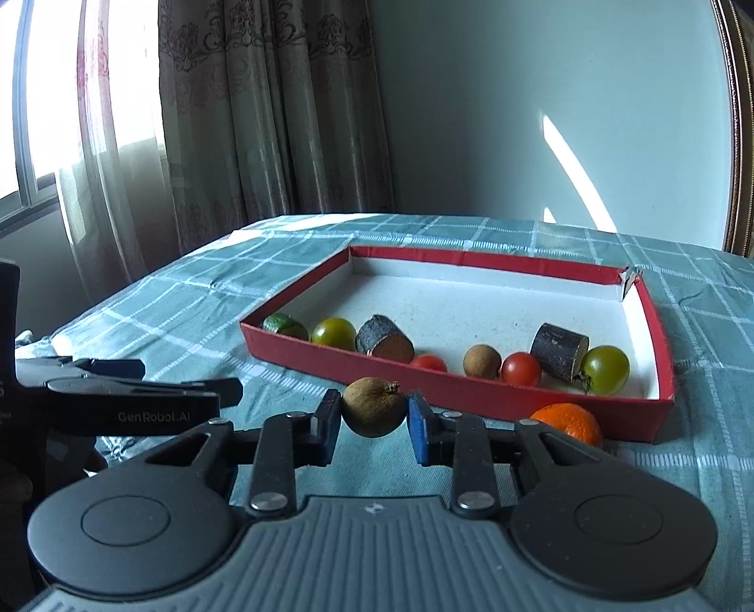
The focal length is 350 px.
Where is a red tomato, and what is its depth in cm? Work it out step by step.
Pixel: (428, 363)
Endpoints: (412, 359), (445, 364)
Size in pixels = sqrt((445 - 412)^2 + (364 - 359)^2) = 33 px
Real size: about 2.2 cm
Depth = focal length * real size / size in pixels = 350 * 2.2 / 33 = 23.3 cm
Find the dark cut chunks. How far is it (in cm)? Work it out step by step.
Pixel: (385, 332)
Endpoints: (358, 331), (412, 344)
Size in pixels = sqrt((412 - 358)^2 + (344 - 331)^2) = 56 px
Real size: about 4.0 cm
Depth = focal length * real size / size in pixels = 350 * 4.0 / 56 = 25.0 cm
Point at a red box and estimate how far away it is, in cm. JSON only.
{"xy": [662, 349], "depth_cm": 18.2}
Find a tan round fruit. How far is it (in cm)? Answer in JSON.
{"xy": [482, 361], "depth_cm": 22.0}
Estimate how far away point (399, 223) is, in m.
0.612
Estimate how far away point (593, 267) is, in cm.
29.8
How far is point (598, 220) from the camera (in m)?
0.886
